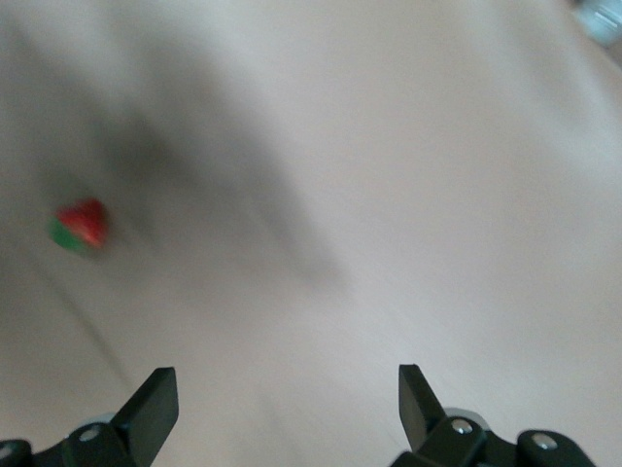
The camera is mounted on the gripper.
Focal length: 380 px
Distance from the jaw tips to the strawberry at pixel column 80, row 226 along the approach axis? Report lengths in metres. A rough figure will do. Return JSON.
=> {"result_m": 0.11}
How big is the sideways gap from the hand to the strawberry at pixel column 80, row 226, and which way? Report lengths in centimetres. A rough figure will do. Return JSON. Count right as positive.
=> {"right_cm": -15}
